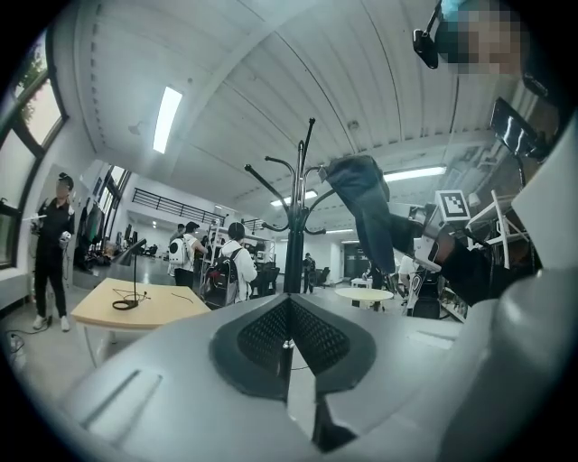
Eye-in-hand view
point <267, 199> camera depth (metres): 3.39
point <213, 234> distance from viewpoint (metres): 3.06
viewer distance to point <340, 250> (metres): 5.28
